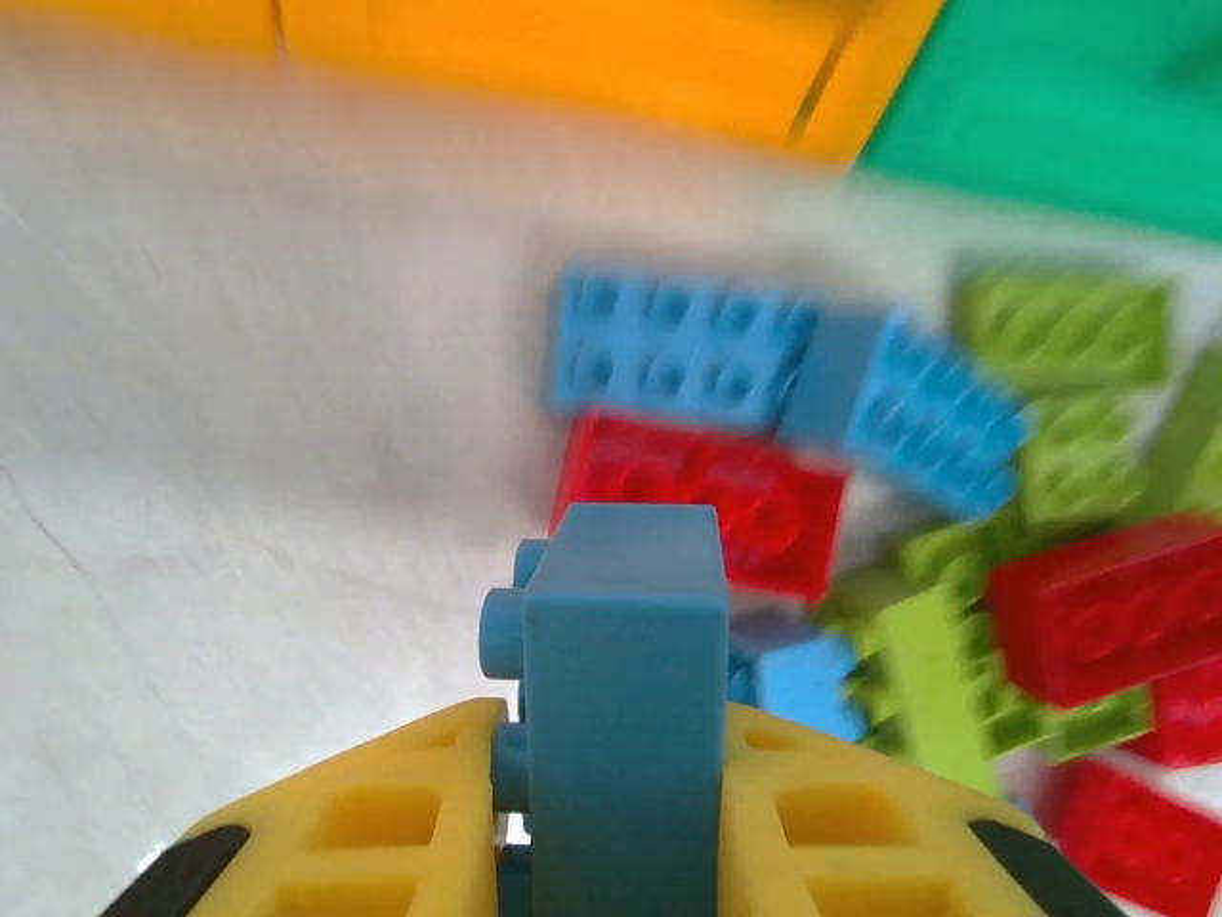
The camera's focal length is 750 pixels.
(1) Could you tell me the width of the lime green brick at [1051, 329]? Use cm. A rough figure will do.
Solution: 3 centimeters, roughly.
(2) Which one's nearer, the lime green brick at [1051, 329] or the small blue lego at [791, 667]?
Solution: The small blue lego, by the look of it.
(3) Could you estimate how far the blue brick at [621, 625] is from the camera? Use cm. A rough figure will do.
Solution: 6 centimeters, roughly.
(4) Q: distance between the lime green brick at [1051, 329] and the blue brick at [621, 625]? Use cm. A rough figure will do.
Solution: approx 19 centimeters
